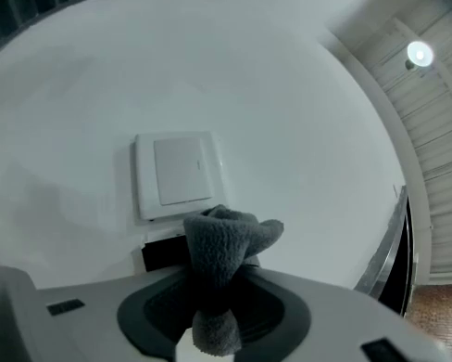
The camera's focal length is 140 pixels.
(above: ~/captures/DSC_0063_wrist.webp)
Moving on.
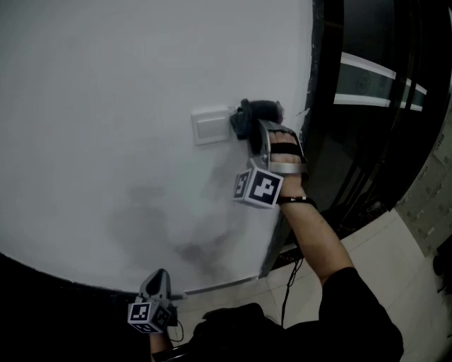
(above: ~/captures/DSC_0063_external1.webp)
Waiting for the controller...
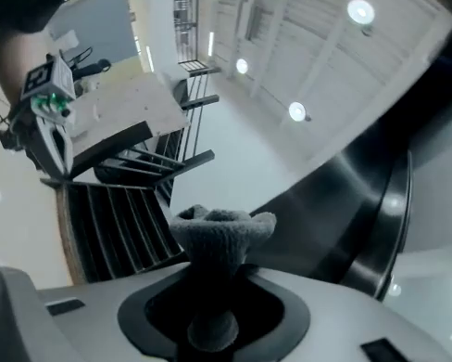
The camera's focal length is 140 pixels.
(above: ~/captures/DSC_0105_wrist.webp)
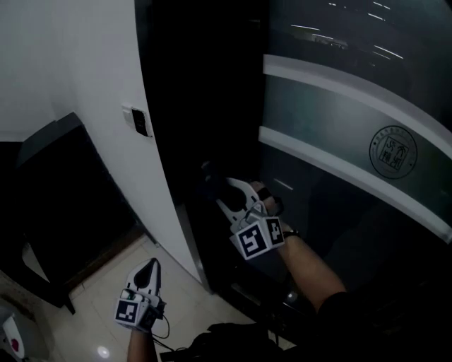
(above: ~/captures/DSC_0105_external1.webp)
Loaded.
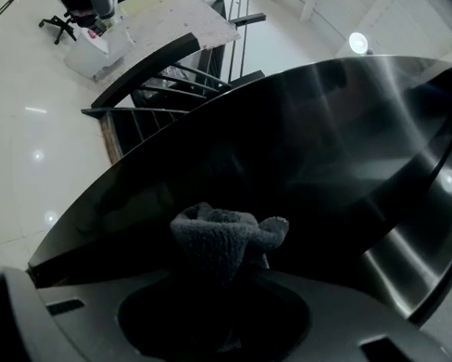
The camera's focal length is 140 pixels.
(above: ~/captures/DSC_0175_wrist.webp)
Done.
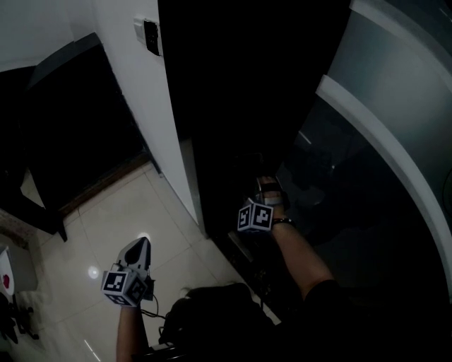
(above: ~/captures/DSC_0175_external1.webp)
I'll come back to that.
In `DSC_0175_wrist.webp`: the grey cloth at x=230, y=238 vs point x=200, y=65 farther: Point x=200, y=65.
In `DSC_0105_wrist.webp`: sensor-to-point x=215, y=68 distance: 3805 mm.
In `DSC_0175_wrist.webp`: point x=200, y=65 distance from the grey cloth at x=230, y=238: 2968 mm.
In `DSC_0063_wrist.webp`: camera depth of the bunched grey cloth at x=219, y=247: 74 mm.
